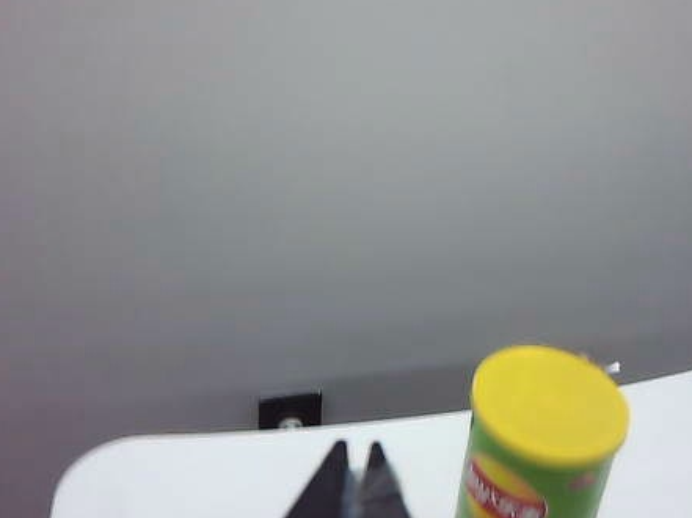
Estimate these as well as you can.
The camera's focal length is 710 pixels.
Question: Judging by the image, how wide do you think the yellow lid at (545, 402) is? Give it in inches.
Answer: Roughly 2.8 inches

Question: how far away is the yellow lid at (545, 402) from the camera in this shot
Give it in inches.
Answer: Roughly 12.8 inches

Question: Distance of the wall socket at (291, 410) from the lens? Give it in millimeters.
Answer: Roughly 993 millimeters

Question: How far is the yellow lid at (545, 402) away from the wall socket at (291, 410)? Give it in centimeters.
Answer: Roughly 74.2 centimeters

